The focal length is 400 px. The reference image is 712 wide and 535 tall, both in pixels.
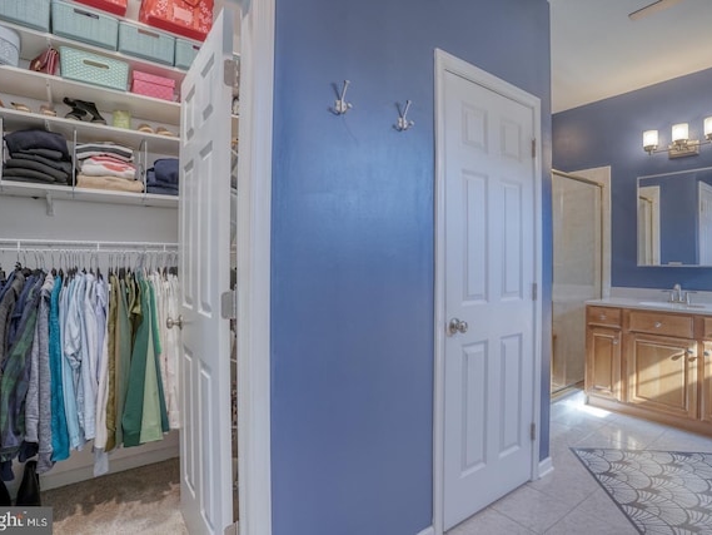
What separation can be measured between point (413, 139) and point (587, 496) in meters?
2.02

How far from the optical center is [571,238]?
3.65 metres

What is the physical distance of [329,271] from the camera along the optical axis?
143cm

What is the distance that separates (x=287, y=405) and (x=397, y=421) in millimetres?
520

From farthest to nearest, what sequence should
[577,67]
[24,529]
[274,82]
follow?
[577,67], [24,529], [274,82]

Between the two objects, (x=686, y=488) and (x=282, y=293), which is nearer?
(x=282, y=293)

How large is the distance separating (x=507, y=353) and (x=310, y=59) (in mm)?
1641

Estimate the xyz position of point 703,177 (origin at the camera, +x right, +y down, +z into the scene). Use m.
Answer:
(2.77, -0.72, 3.11)

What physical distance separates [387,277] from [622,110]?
11.1 ft

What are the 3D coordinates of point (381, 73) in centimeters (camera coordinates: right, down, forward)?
(10, -76, 156)

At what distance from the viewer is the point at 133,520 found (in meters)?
1.94

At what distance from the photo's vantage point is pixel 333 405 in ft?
4.76

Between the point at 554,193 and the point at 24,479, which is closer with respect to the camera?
the point at 24,479

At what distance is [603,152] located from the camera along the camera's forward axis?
3689mm

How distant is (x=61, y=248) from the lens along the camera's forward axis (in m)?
2.15

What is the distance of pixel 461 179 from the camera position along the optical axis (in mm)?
1829

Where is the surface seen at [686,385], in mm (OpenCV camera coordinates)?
(2346, 835, 2774)

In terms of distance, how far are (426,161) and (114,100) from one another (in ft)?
5.49

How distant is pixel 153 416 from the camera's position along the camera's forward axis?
6.45 ft

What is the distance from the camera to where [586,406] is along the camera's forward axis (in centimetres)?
332

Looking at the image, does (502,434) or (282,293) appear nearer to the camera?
(282,293)

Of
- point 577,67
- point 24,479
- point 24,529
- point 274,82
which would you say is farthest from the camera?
point 577,67

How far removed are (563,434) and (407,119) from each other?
250 centimetres
